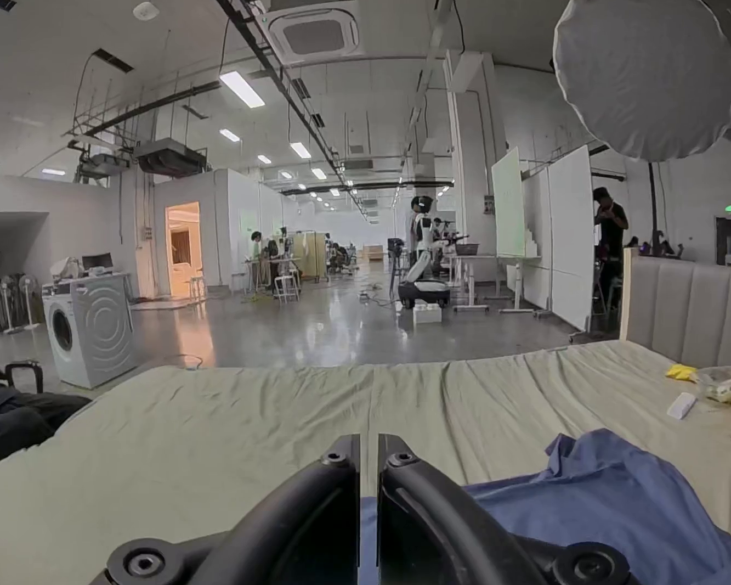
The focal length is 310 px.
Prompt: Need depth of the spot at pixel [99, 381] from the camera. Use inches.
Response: 69.4 inches

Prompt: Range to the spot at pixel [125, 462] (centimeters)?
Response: 47.3 centimeters

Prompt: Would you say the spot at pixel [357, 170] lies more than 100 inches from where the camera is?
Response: yes

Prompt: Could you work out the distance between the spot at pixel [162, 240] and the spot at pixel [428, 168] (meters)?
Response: 6.646 meters

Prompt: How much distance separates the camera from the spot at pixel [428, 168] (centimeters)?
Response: 702.5 centimeters

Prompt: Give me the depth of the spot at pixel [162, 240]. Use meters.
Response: 6.519 meters

